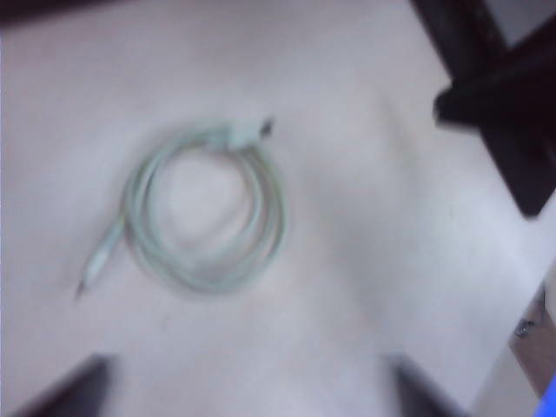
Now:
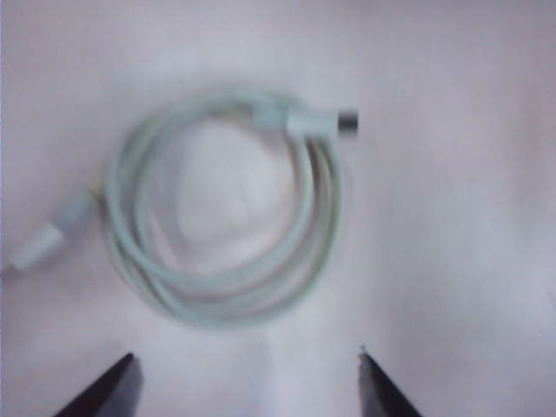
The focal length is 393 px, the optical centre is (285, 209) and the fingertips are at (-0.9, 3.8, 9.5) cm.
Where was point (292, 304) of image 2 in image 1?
[272, 257]
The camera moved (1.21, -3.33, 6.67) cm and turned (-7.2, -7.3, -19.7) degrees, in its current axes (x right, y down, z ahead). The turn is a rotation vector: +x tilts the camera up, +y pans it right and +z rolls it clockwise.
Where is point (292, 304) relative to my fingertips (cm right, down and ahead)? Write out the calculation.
Same point in image 1: (272, 257)
Lens distortion: small
Without the rotation = (272, 257) rotated by (7.2, 7.3, 19.7) degrees = (314, 210)
Disparity in y = 210 - 304 = -94 px
Pixels from centre = 210 - 209 = 1 px
Depth = (focal length * move down - pixels from centre * move ahead) / disparity = (393 * (-3.33) - 1 * 6.67) / (-94) = (-1308.69 - 6.67) / (-94) = -1315.36 / (-94) = 14.0 cm
Right of the camera = (x - centre x) * depth / focal length = (292 - 285) * 14.0 / 393 = 0.2 cm
Down from the camera = (y - centre y) * depth / focal length = (304 - 209) * 14.0 / 393 = 3.4 cm
Offset = (right, down, depth) - fingertips = (0.2, 3.4, 14.0) - (-0.9, 3.8, 9.5) = (1.1, -0.4, 4.5) cm
Between the fingers? no
